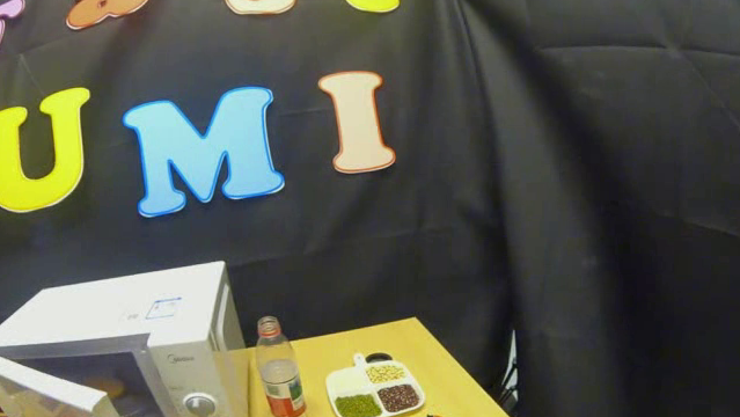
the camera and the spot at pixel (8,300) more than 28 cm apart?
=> Yes.
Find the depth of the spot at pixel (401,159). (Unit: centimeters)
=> 86.4
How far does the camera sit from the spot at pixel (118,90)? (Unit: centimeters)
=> 63.7
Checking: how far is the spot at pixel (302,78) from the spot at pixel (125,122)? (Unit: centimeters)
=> 40.2
